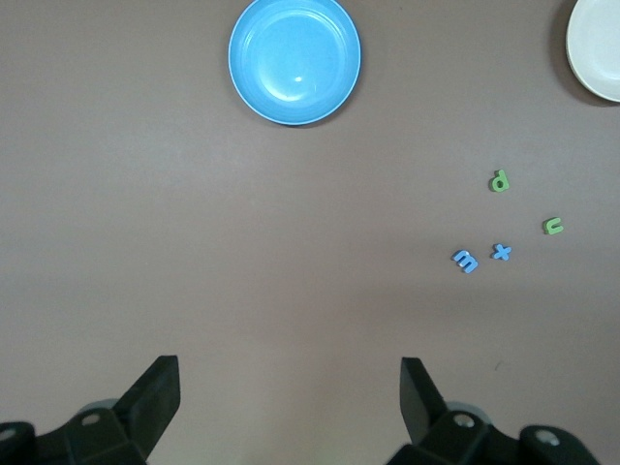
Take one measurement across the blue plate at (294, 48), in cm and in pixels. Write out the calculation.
Physical size ≈ 19.7 cm
Edge pixels: (229, 62), (359, 62)
Size in the image = 359 − 229 = 130 px
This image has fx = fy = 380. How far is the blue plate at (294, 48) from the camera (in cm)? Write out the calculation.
Depth = focal length × physical size ÷ size in the image = 380 × 19.7 ÷ 130 = 57.6 cm
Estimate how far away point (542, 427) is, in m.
0.101
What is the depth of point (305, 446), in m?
0.663
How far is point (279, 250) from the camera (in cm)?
62.1
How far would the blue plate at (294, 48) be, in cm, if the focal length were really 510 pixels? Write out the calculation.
Depth = focal length × physical size ÷ size in the image = 510 × 19.7 ÷ 130 = 77.3 cm
